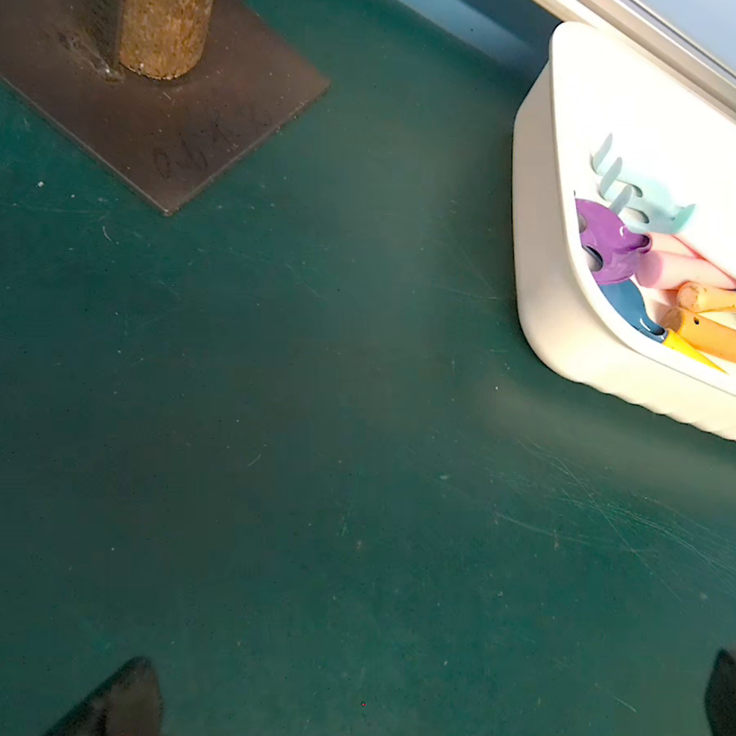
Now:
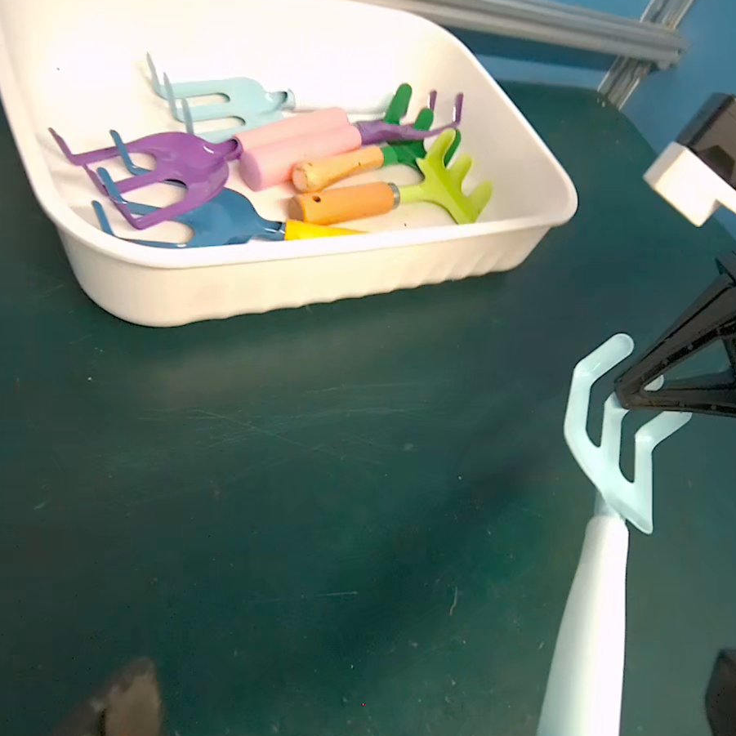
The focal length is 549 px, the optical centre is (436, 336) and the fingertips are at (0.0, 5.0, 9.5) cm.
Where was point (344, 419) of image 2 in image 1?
[661, 536]
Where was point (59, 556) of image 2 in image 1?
[445, 527]
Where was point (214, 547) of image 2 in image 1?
[545, 593]
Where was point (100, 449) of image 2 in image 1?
[489, 453]
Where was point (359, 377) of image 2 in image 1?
[680, 504]
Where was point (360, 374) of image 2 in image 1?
[681, 501]
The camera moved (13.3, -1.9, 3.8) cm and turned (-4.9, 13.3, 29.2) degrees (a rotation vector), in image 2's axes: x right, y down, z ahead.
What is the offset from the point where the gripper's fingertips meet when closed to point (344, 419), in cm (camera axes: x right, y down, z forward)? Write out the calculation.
Match in image 1: (661, 536)
Lens distortion: small
Without the rotation = (661, 536) rotated by (4.9, -13.3, -29.2) degrees = (575, 382)
Shift in x = 575 - 344 = 231 px
Pixels from centre = 575 - 436 = 139 px
Depth = (focal length · move right - pixels from centre · move ahead) / shift = (549 · 13.3 - 139 · 3.8) / 231 = (7301.7 - 528.2) / 231 = 6773.5 / 231 = 29.3 cm
Right of the camera ≈ -4.9 cm
Down from the camera ≈ 4.1 cm
From the fingertips = (right, down, depth) - fingertips = (-4.9, 4.1, 29.3) - (0.0, 5.0, 9.5) = (-4.9, -0.9, 19.8) cm
Between the fingers? no
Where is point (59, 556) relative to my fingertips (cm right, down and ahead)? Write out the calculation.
Match in image 1: (445, 527)
Lens distortion: small
Without the rotation = (445, 527) rotated by (4.9, -13.3, -29.2) degrees = (402, 482)
Shift in x = 402 - 59 = 343 px
Pixels from centre = 402 - 436 = -34 px
Depth = (focal length · move right - pixels from centre · move ahead) / shift = (549 · 13.3 - (-34) · 3.8) / 343 = (7301.7 - (-129.2)) / 343 = 7430.9 / 343 = 21.7 cm
Right of the camera ≈ -14.9 cm
Down from the camera ≈ 8.1 cm
From the fingertips = (right, down, depth) - fingertips = (-14.9, 8.1, 21.7) - (0.0, 5.0, 9.5) = (-14.9, 3.1, 12.2) cm
Between the fingers? no
